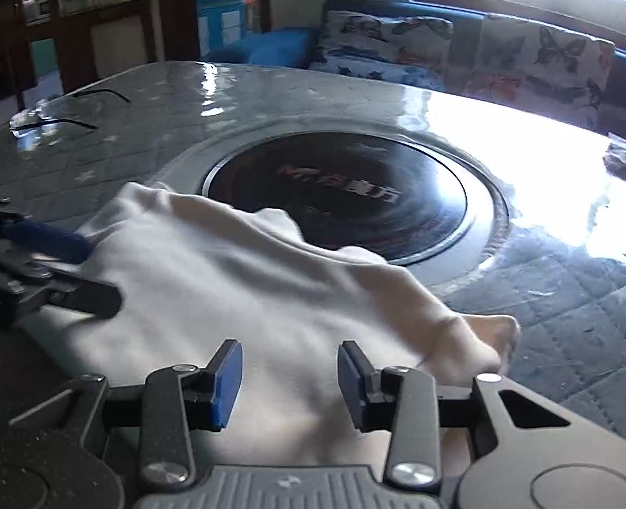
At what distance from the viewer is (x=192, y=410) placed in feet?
0.283

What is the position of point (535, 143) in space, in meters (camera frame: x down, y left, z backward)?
(-0.134, -0.275, -0.454)

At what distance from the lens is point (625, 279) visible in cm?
25.6

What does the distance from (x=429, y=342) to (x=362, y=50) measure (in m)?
1.806

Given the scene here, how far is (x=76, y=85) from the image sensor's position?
2.805m

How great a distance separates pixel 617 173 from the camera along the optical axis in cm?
40.3

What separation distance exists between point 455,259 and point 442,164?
0.156 m

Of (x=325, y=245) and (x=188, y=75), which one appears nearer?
(x=325, y=245)

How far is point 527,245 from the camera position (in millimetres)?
290

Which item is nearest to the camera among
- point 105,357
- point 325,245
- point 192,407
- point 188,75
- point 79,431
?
point 79,431

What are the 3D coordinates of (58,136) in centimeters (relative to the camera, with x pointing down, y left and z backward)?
(-15.9, 34.1, -47.6)

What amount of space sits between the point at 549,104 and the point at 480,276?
63.63 inches

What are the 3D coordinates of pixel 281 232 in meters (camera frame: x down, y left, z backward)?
(-0.014, 0.020, -0.265)

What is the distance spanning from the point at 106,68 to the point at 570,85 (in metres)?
3.077

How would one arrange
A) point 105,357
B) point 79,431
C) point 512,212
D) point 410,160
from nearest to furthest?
1. point 79,431
2. point 105,357
3. point 512,212
4. point 410,160

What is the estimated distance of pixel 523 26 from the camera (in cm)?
142.1

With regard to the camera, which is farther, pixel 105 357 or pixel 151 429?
pixel 105 357

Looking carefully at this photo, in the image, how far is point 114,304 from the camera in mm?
194

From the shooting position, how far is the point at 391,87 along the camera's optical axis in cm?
60.5

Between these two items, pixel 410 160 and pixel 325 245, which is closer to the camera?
pixel 325 245

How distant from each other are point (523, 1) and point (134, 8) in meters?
2.477

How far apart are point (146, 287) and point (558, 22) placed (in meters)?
2.344

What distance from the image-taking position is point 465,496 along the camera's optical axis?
0.051 meters
